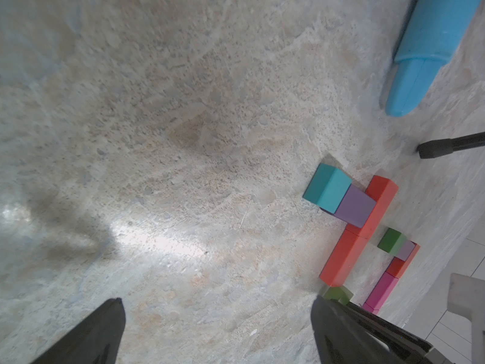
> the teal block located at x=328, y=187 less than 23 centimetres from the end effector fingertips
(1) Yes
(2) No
(1) Yes
